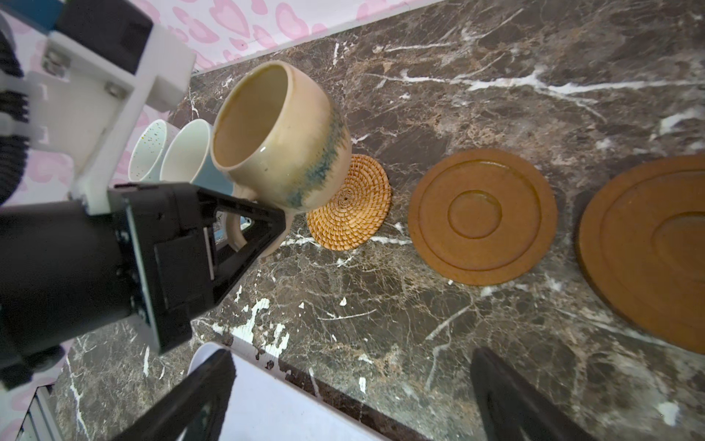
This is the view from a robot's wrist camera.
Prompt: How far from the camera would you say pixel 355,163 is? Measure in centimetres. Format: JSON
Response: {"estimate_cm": 28.4}

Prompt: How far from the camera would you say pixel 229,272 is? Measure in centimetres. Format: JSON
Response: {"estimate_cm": 15.3}

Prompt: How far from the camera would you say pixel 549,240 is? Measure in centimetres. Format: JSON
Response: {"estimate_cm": 17.6}

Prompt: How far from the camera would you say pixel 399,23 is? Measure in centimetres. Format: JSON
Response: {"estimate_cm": 32.1}

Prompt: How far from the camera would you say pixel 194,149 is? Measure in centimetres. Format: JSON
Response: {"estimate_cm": 28.4}

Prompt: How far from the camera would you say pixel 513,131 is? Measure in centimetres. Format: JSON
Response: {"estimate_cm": 21.8}

